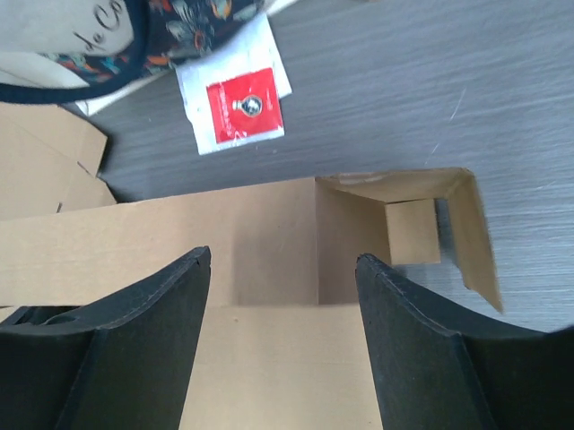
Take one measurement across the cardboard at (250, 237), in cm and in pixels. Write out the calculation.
Physical span ≈ 5.8 cm
Endpoints: (250, 305), (251, 187)
Span in pixels = sqrt((251 - 250)^2 + (305 - 187)^2) = 118 px
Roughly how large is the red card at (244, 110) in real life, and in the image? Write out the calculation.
Physical span ≈ 6.4 cm
Endpoints: (238, 77), (250, 136)
Span in pixels = sqrt((250 - 238)^2 + (136 - 77)^2) = 60 px
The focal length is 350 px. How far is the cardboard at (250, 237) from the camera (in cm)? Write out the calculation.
Distance = focal length * physical span / span in pixels = 350 * 5.8 / 118 = 17.2 cm
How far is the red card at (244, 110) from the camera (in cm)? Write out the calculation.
Distance = focal length * physical span / span in pixels = 350 * 6.4 / 60 = 37.3 cm
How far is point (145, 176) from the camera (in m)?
0.426
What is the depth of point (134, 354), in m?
0.077
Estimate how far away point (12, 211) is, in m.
0.512
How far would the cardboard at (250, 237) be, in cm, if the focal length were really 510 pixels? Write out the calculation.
Distance = focal length * physical span / span in pixels = 510 * 5.8 / 118 = 25.1 cm
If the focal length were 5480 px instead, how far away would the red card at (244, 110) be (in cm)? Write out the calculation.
Distance = focal length * physical span / span in pixels = 5480 * 6.4 / 60 = 584.5 cm
